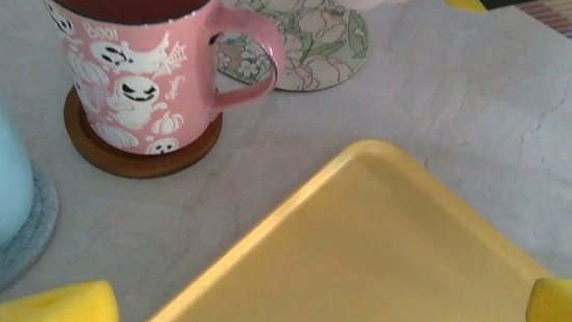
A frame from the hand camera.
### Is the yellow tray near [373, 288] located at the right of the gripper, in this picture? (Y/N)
Y

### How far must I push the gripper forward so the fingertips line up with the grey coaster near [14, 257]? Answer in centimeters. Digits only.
11.2

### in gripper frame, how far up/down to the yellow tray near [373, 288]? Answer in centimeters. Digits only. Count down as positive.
+12.9

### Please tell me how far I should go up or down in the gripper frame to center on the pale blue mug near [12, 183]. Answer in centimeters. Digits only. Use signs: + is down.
+3.2

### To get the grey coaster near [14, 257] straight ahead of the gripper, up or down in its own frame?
down

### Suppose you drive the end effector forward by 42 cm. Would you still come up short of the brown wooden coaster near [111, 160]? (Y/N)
N

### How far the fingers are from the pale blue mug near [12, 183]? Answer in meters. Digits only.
0.189

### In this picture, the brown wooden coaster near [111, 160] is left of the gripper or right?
left

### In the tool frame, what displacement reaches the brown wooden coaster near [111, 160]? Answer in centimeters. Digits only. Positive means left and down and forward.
+13.8, +5.4, +17.3

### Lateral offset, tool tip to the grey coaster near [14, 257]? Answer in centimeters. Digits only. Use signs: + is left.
+17.2

